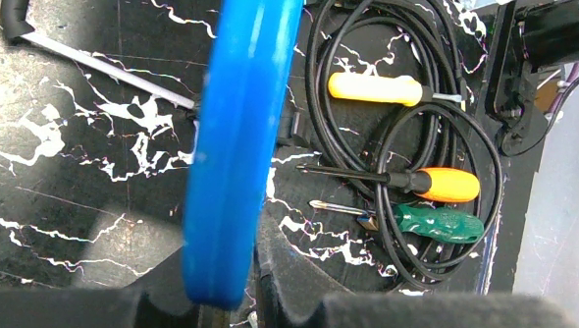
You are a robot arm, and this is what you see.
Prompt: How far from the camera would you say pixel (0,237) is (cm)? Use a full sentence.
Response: Seen from the camera, pixel (0,237) lies at a depth of 17.8 centimetres.

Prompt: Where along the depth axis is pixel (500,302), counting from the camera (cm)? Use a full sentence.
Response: The estimated depth of pixel (500,302) from the camera is 3.6 centimetres.

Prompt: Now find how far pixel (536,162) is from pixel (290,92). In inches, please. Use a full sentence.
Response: The distance separating pixel (290,92) and pixel (536,162) is roughly 13.3 inches.

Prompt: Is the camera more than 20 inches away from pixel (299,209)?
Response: No.

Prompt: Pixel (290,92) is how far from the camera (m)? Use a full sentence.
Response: Pixel (290,92) has a depth from the camera of 0.279 metres.

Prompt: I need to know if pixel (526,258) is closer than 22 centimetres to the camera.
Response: No.

